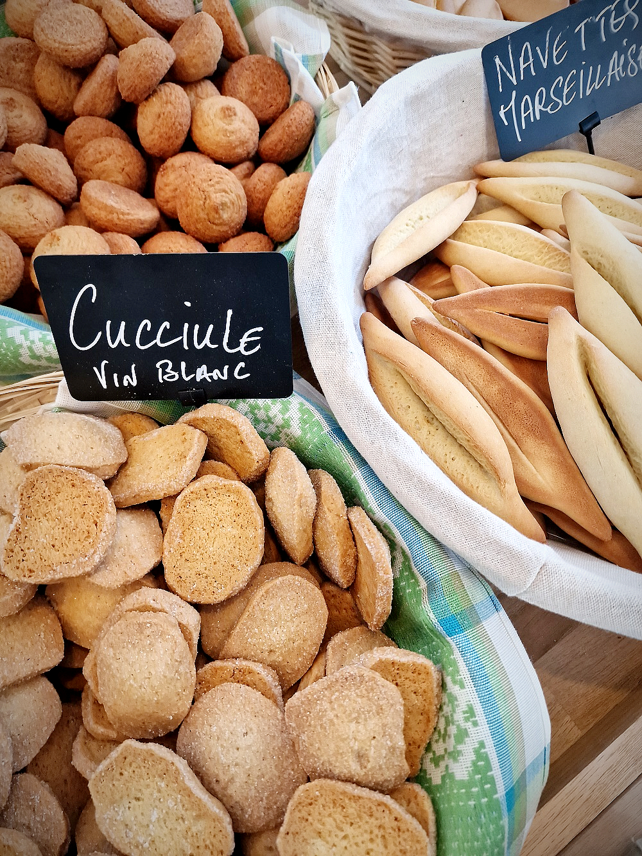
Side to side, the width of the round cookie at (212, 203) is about 38mm.
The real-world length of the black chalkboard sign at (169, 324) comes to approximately 97mm.
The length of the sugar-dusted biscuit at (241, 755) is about 55mm.
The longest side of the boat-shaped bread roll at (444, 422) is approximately 121mm.
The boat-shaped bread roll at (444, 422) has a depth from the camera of 302mm.
